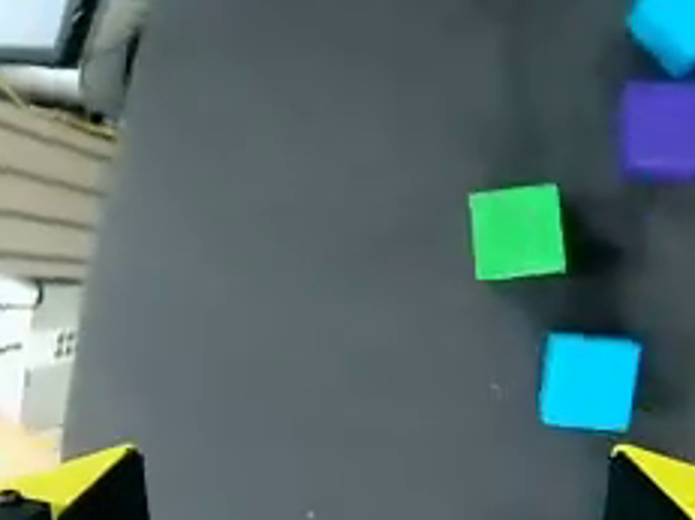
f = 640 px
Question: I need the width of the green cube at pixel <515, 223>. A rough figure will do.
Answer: 3 centimeters.

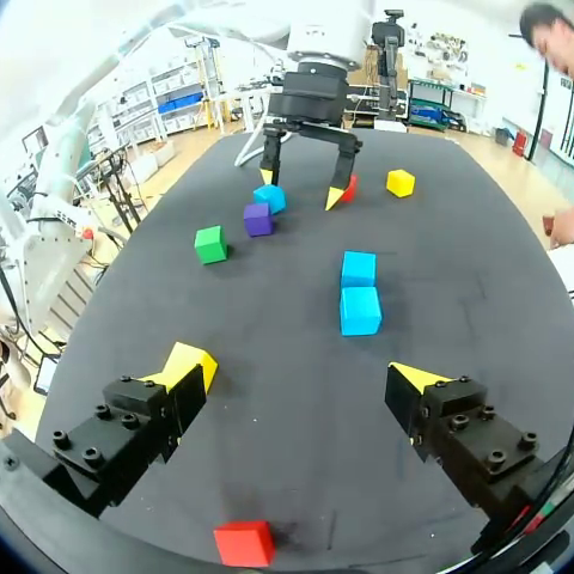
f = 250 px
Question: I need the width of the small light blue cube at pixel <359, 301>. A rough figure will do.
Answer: 3 centimeters.

